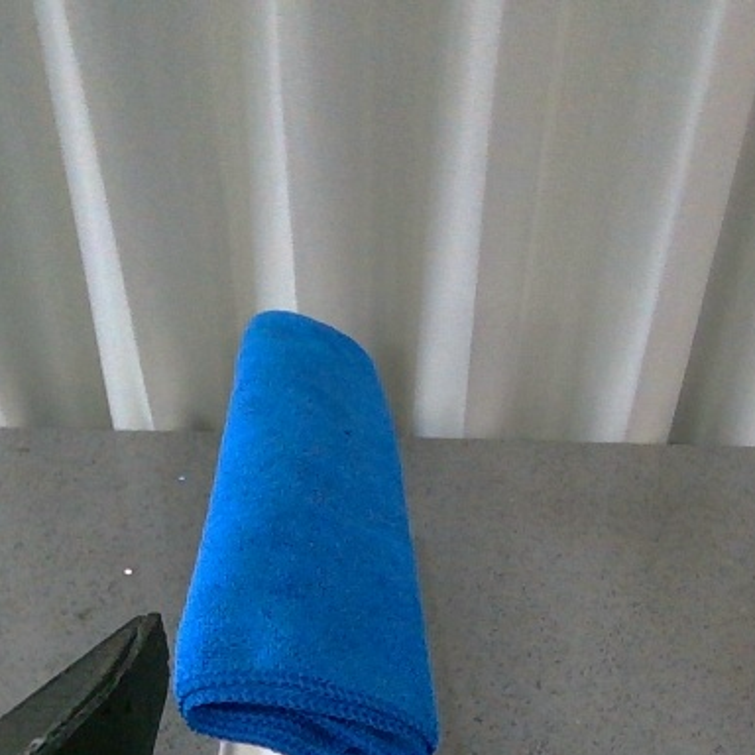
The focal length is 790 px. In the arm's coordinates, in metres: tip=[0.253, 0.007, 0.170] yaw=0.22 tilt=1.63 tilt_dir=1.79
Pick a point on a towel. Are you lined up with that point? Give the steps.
Towel: at (305, 551)
Where the gripper would land if it went straight down: below the image
Error right in the image ≈ -0.048 m
Error up in the image ≈ 0.205 m
Image right, in the arm's axes = (cos(yaw), sin(yaw)) = (cos(0.22), sin(0.22)) = (0.976, 0.218)
Image up, in the arm's axes = (-sin(yaw), cos(yaw)) = (-0.218, 0.976)
Move = error right * image right + error up * image up = -0.048 * (0.976, 0.218) + 0.205 * (-0.218, 0.976) = (-0.092, 0.190) m
Goal = tip + move = (0.253, 0.007) + (-0.092, 0.190) = (0.161, 0.197) m
Length of the move = sqrt((-0.092)^2 + 0.190^2) = 0.211 m
Lined up (within 0.02 m)? 0.211 >= 0.02, so no
